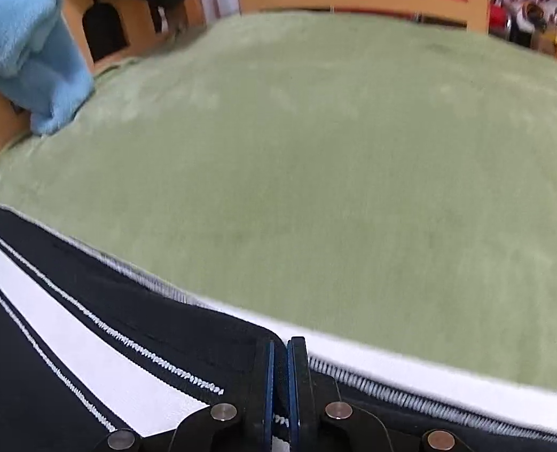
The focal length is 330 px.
Operator: Is point (228, 84) more distant from the camera than 90cm? Reply YES or NO.
Robot: NO
Operator: Depth estimate for point (516, 224), please. (Unit: centimetres)
Robot: 22.2cm
Operator: How far off is point (444, 53) from whoever took this picture? (Unit: centimetres)
Robot: 53.8cm
Operator: Measure point (288, 88) to point (471, 411), straight line. (Unit: centimetres)
Robot: 44.0cm
Operator: If you stretched a string from point (287, 94) straight to point (228, 84), how long would it be? (Unit: centimetres)
Robot: 11.9cm
Operator: How far does the camera sit from point (287, 94)? (Unit: centimetres)
Robot: 42.8cm
Operator: Point (516, 224) and point (444, 53): distance? (Unit: centimetres)
Robot: 49.1cm
Operator: What's the camera depth reading for point (288, 88)? (Unit: centimetres)
Robot: 44.5cm
